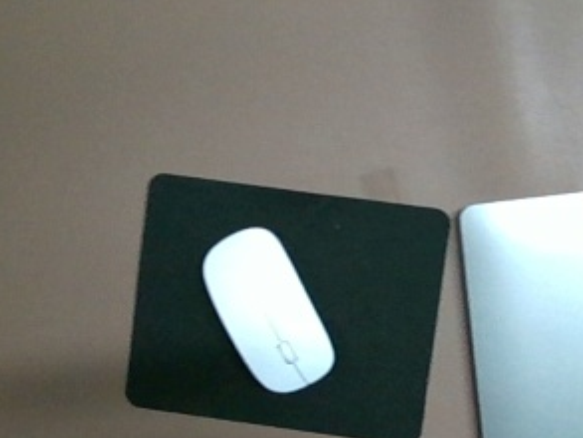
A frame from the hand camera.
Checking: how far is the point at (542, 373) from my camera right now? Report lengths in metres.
0.489 m

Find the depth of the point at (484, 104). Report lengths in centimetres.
50.6 cm

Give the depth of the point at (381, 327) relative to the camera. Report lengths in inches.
20.2 in

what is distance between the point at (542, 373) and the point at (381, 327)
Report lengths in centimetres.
11.1 cm

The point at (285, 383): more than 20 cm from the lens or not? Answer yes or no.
yes

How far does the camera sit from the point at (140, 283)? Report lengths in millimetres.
539 mm

